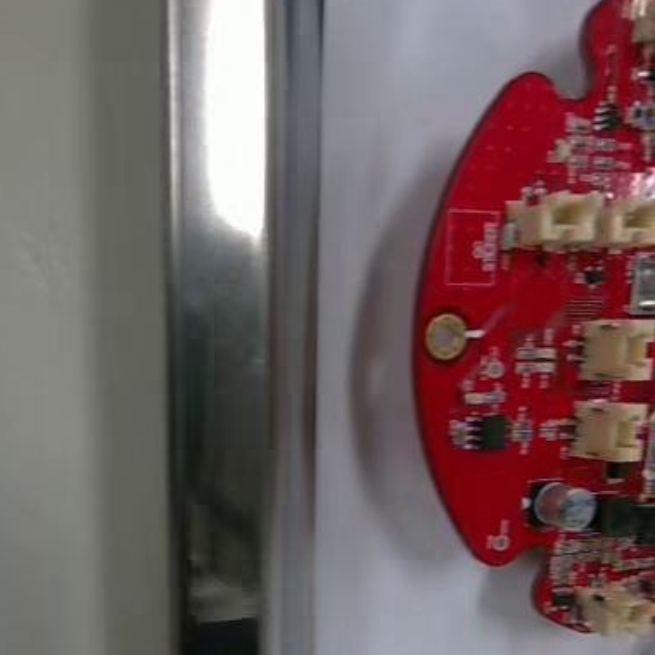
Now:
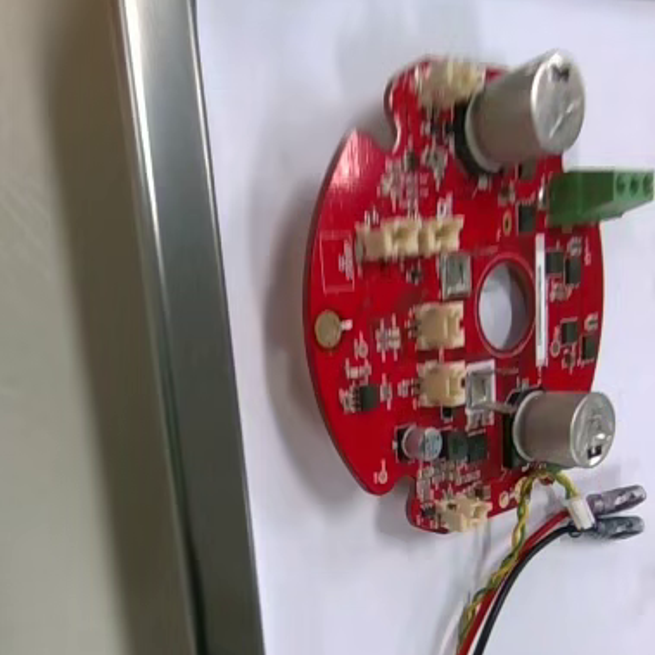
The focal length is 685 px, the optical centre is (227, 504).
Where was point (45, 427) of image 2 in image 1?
out of view
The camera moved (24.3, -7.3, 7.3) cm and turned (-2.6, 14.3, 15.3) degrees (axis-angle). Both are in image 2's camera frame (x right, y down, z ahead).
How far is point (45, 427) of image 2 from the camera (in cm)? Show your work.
Same point in image 1: out of view, so can't triangulate
Depth ≈ 12.1 cm
